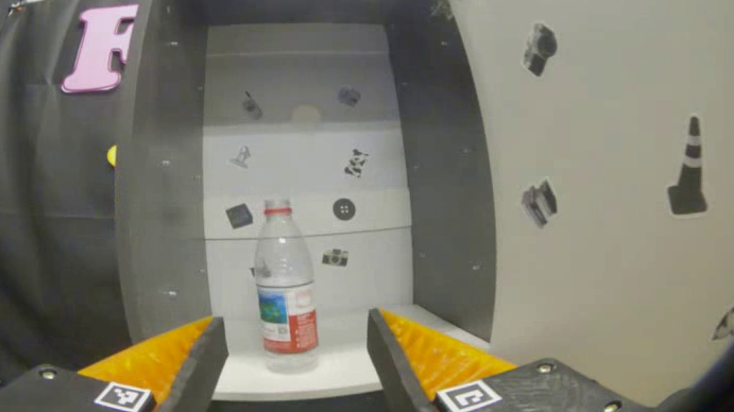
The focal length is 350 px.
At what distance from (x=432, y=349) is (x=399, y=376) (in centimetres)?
2.1

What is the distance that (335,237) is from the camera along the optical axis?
599mm

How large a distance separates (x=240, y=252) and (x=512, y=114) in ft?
1.585

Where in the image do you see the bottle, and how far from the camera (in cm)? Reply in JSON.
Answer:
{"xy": [286, 288], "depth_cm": 35.0}

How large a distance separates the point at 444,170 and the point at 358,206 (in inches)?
7.54

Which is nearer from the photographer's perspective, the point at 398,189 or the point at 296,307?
the point at 296,307

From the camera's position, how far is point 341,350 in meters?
0.432

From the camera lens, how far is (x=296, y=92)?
58.6cm

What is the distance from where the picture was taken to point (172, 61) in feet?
1.136

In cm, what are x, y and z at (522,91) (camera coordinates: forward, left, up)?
(27.9, -15.1, 11.1)

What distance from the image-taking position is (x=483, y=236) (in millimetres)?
392

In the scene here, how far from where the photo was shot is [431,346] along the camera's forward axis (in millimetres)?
123

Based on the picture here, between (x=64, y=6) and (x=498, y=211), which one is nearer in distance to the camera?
(x=498, y=211)

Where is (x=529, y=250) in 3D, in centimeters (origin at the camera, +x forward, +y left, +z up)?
(30.1, -15.7, -5.4)

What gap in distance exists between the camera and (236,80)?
1.830 ft

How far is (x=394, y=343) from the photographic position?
128 mm

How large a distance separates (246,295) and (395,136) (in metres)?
0.429

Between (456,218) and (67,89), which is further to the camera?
(67,89)
